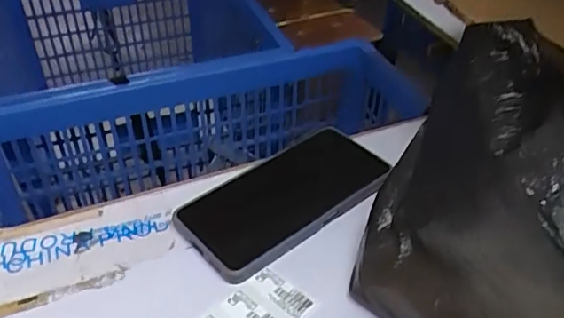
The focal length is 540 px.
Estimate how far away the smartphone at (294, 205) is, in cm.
41.8
